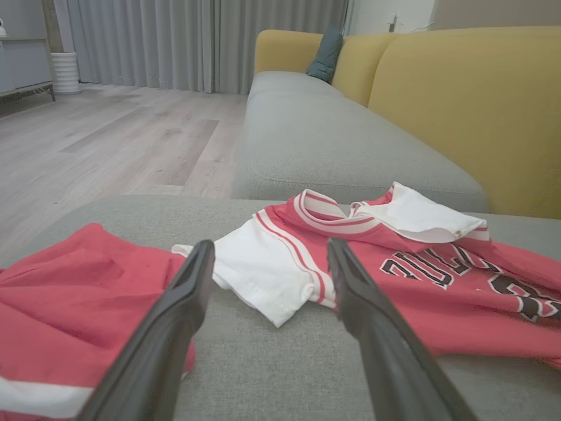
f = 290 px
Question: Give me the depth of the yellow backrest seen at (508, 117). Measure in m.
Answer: 0.654 metres, roughly.

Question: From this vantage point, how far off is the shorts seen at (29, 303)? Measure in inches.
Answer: 5.9 inches or so.

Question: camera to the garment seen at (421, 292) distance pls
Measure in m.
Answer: Its depth is about 0.232 metres.

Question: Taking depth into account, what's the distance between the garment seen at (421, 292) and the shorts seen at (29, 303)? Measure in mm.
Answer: 270 millimetres or so.

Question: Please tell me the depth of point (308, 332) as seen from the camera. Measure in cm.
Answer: It's about 21.2 centimetres away.

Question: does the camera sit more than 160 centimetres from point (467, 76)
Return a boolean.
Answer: False

